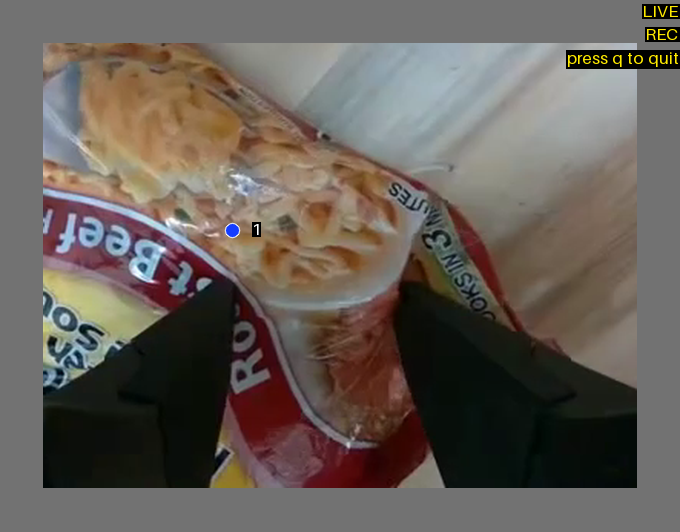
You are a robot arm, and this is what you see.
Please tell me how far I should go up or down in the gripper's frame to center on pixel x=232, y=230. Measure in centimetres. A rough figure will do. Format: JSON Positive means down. {"down_cm": -2}
